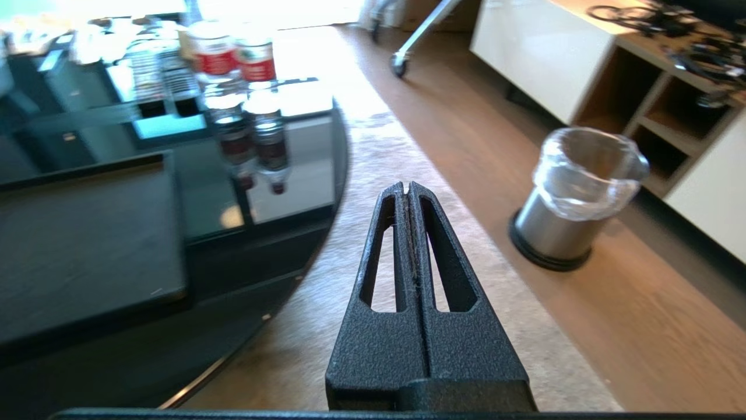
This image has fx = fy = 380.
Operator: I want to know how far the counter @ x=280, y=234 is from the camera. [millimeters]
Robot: Its depth is about 472 millimeters.
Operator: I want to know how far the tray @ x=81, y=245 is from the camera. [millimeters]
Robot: Its depth is about 442 millimeters.
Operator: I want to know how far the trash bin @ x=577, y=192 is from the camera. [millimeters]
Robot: Its depth is about 818 millimeters.
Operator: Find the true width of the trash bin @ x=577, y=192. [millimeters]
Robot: Best guess: 196 millimeters.
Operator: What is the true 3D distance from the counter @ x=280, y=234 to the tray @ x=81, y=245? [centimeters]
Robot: ~22.8 centimeters
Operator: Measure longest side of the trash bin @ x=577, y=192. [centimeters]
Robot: 36.6 centimeters or so.
